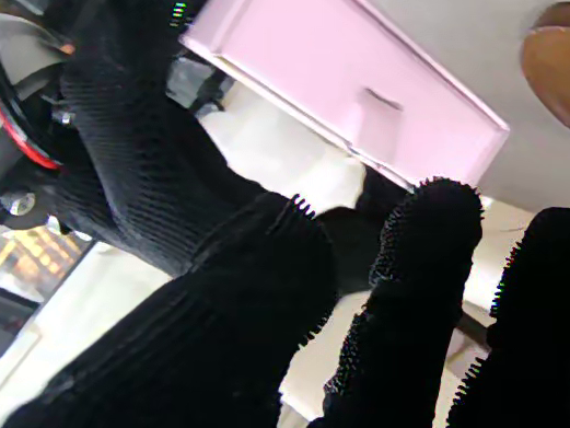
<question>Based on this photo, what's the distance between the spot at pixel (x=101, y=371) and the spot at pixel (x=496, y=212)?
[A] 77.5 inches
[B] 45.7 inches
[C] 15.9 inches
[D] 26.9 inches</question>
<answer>D</answer>
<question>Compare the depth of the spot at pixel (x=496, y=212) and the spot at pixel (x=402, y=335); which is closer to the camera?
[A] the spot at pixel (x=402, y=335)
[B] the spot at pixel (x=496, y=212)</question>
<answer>A</answer>
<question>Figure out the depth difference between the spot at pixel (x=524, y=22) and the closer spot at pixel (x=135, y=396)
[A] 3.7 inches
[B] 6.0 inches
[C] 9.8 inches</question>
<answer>C</answer>
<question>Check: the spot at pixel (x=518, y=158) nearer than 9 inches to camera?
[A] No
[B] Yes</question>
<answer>A</answer>
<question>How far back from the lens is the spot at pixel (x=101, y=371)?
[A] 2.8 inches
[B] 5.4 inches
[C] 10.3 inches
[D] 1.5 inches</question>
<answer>A</answer>
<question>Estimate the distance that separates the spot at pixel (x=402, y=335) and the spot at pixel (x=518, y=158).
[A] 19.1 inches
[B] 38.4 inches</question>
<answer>A</answer>
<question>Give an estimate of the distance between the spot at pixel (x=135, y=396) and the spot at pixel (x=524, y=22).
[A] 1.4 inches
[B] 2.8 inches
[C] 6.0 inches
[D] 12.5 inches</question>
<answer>D</answer>
